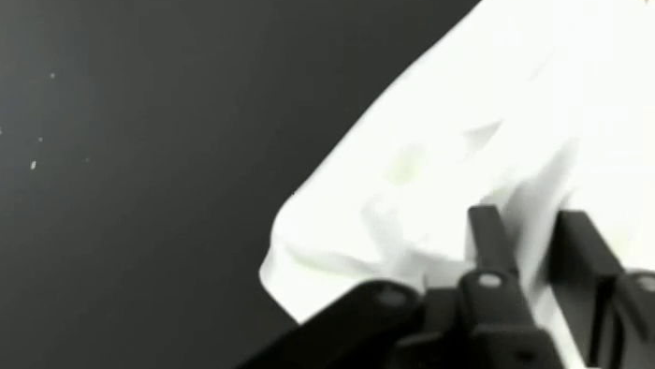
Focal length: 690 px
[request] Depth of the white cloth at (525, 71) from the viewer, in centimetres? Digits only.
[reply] 17.1
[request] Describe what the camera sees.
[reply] A crumpled, bright white piece of fabric lies on a dark, plain surface with a few pale specks on it. The black fingers of a gripper reach in from the bottom right, over the fabric.
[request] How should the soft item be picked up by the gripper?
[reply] Pinch a raised fold between the fingers and lift gently.
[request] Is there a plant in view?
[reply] No, there isn't one.
